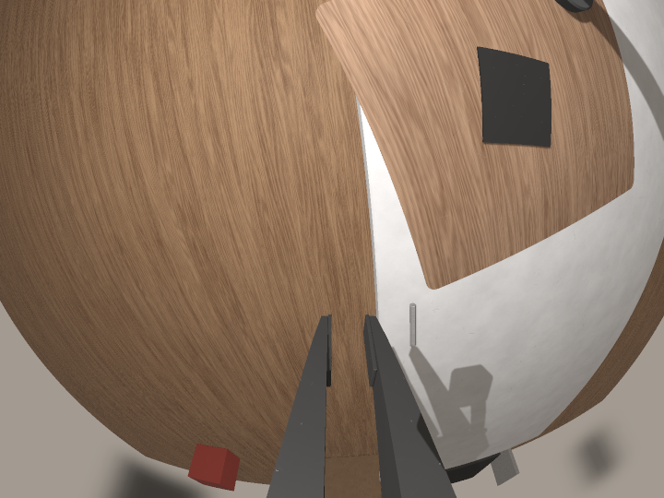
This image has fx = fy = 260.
Operator: Do you think point x=207, y=173 or the tile near x=515, y=99 is closer to the camera? Tell me briefly.
Robot: The tile near x=515, y=99 is closer to the camera.
Operator: Where along the depth axis is point x=457, y=95, counting from the camera? Tell me briefly.
Robot: That's 18.8 centimeters.
Operator: Which is at less depth: point x=93, y=280 or point x=442, y=26? Tell me briefly.
Robot: Point x=442, y=26 sits closer.
Operator: camera to point x=268, y=346 distance pls
Tell me briefly.
Robot: Point x=268, y=346 sits about 121.9 centimeters away.
